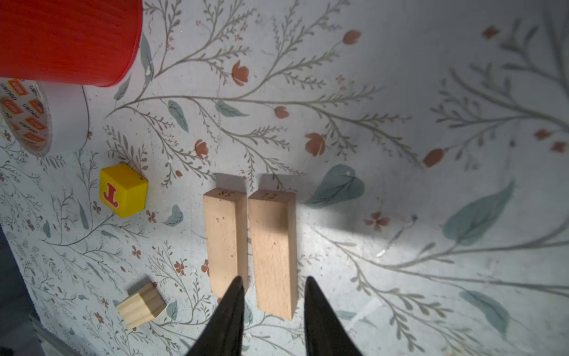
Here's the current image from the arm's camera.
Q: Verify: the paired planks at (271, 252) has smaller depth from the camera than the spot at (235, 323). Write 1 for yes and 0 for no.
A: 0
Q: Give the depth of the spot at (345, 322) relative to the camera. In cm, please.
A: ~12.7 centimetres
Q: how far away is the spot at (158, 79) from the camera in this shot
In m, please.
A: ~0.135 metres
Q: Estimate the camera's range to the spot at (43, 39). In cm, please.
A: ~10.0 centimetres
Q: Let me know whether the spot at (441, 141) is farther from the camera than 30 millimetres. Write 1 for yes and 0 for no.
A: 1
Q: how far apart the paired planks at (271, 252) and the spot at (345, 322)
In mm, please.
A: ~67 millimetres
